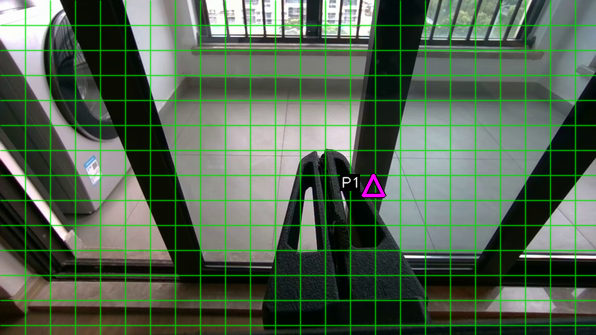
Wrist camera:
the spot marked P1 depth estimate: 61.4 cm
